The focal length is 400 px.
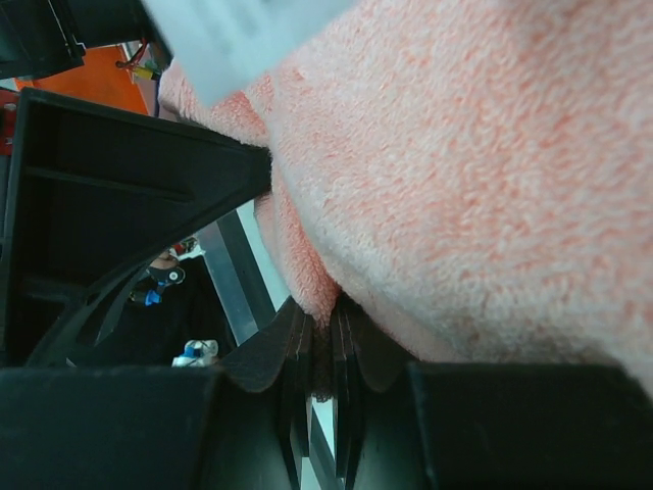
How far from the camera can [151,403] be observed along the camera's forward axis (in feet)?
0.101

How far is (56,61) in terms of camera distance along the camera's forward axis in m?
0.356

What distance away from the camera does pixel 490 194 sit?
0.073m

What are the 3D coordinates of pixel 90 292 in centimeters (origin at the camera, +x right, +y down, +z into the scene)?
(-8.1, 1.7, 13.8)

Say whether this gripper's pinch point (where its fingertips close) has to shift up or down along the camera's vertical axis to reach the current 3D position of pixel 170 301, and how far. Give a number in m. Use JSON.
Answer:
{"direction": "down", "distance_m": 0.138}

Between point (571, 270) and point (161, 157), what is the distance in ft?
0.407

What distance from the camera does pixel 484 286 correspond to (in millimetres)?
73

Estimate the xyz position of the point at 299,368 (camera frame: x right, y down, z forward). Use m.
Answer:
(-0.005, 0.026, 0.083)

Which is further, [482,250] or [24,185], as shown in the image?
[24,185]

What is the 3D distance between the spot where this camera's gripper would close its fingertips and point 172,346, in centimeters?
98.7

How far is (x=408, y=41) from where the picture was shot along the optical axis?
8.4cm

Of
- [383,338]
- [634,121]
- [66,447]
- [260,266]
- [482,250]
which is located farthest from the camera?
[260,266]

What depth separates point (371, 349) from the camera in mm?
87

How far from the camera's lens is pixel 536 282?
0.216 ft

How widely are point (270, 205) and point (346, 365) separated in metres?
0.075

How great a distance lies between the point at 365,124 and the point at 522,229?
0.156ft

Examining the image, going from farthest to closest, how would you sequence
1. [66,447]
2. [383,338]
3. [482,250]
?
[383,338] > [482,250] > [66,447]

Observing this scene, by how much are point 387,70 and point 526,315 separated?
6.0 centimetres

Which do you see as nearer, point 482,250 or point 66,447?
point 66,447

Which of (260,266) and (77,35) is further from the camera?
(77,35)

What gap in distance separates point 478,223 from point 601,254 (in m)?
0.021

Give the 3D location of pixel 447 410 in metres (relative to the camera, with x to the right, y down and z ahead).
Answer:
(0.010, 0.013, 0.032)

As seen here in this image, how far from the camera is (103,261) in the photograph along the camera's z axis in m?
0.143

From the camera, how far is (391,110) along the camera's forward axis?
0.303ft

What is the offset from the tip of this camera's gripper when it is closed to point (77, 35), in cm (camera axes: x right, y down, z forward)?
(-22.0, -20.7, 20.9)

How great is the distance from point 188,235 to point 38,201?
0.048 meters

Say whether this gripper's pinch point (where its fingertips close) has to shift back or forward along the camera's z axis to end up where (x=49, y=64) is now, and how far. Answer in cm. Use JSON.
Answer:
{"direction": "forward", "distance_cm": 20.3}
